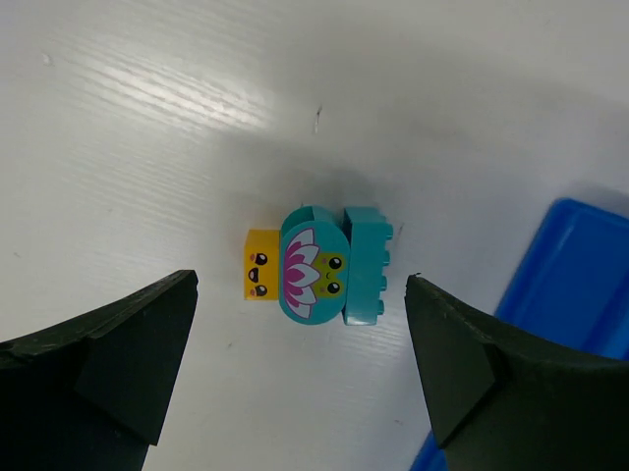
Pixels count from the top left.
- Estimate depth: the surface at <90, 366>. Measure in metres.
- Looks like 0.080 metres.
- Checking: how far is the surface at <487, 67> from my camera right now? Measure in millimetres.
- Depth: 212 millimetres.
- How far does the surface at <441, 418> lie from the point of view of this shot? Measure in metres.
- Roughly 0.106 metres from the viewpoint.
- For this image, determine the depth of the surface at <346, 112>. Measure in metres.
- The camera is 0.216 metres from the surface at <346, 112>.
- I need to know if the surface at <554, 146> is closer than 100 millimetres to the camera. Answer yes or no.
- no
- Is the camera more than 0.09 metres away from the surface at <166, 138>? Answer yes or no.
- yes
